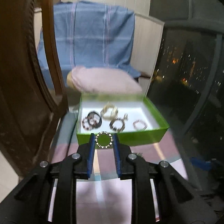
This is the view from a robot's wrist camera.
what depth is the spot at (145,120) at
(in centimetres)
About 42.3 centimetres.
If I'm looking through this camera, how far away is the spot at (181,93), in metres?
About 0.811 metres.
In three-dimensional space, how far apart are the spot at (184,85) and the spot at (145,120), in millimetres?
About 681 millimetres.
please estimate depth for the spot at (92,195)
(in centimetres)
About 18.4 centimetres.
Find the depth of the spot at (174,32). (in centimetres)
About 73.1 centimetres.
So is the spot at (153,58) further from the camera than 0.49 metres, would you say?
Yes.
